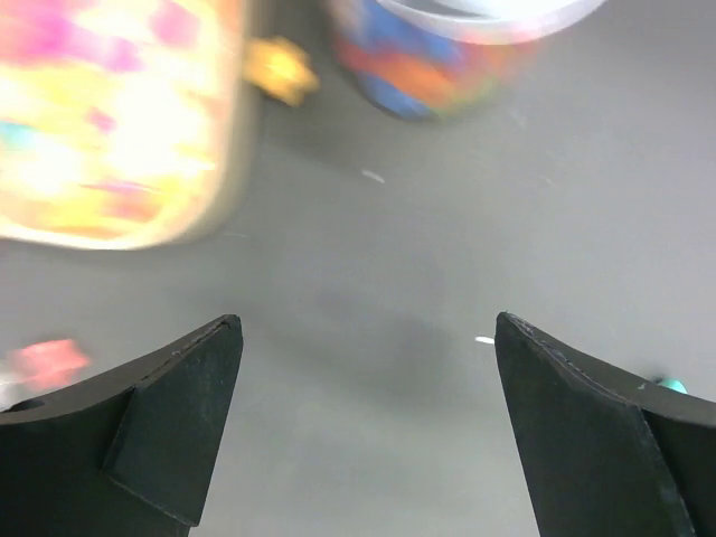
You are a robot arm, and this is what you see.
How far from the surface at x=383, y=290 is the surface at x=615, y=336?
10.7cm
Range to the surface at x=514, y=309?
19.4cm
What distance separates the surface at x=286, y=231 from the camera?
19.1cm
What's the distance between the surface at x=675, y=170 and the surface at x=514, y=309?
9.3cm
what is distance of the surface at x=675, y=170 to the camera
19.0cm
